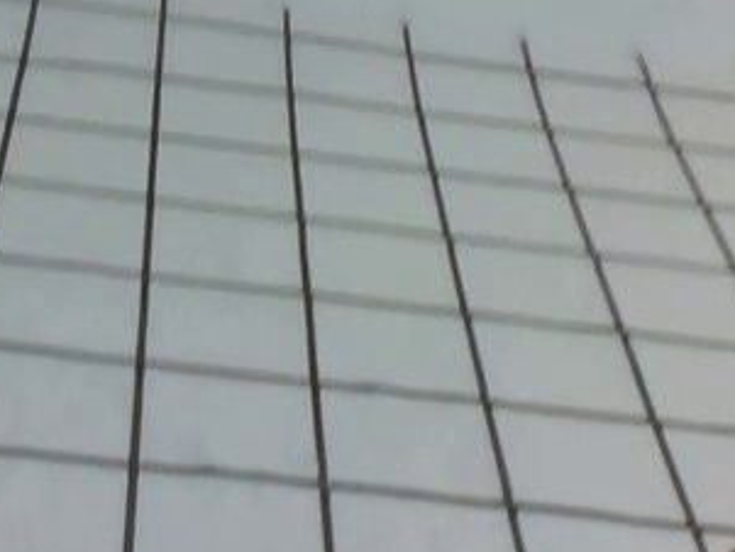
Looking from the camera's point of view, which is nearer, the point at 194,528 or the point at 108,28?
the point at 194,528

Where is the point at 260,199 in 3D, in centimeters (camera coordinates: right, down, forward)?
(-3.2, -2.3, 43.5)

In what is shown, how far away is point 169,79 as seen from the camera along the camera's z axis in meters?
0.475

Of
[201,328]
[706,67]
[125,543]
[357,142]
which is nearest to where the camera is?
[125,543]

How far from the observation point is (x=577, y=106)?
1.705ft

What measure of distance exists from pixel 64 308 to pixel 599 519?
143 millimetres

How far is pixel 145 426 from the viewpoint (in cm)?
35.1

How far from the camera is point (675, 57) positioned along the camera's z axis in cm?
56.2

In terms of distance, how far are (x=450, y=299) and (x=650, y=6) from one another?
186 millimetres

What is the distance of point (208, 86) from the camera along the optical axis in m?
0.477

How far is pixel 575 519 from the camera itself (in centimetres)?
36.3

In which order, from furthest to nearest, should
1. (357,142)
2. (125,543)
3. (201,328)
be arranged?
(357,142) > (201,328) > (125,543)

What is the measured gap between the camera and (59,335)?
369 mm

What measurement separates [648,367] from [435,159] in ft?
0.330

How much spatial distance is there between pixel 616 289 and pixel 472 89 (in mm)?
106

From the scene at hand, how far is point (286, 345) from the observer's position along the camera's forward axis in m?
0.386

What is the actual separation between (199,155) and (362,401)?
0.360 ft

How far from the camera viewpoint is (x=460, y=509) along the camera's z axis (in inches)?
14.02

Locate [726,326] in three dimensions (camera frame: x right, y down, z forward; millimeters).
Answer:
(102, 14, 439)

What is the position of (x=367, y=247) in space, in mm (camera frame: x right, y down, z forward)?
(0, -8, 429)

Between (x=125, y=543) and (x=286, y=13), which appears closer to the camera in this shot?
(x=125, y=543)

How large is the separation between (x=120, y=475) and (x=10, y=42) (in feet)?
0.627

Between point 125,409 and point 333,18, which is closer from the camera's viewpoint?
point 125,409
